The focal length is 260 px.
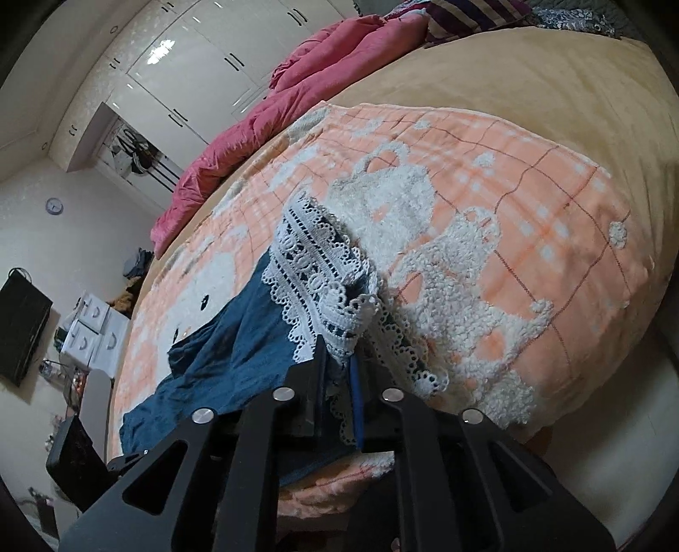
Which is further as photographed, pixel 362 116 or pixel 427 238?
pixel 362 116

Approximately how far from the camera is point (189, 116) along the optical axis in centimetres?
194.9

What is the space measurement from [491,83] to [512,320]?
35.6cm

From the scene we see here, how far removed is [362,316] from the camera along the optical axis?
0.112 meters

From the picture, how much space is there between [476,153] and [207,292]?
445mm

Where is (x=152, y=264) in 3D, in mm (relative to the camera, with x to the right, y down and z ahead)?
(-1082, -87, 1246)

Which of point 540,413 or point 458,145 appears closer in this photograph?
point 540,413

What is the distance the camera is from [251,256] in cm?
37.1

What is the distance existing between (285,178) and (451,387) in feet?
1.453

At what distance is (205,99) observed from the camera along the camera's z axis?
189.7 centimetres

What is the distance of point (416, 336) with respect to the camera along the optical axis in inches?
5.83

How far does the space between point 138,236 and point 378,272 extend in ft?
11.060

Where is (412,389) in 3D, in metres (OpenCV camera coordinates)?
(0.042, 0.062, 0.132)

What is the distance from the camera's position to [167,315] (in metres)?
0.515

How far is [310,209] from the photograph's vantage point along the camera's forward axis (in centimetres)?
21.3

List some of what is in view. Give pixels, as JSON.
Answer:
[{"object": "white lace hem", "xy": [322, 289]}]

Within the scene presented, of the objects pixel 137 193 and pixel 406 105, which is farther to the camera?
pixel 137 193

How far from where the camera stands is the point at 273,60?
185.9 cm
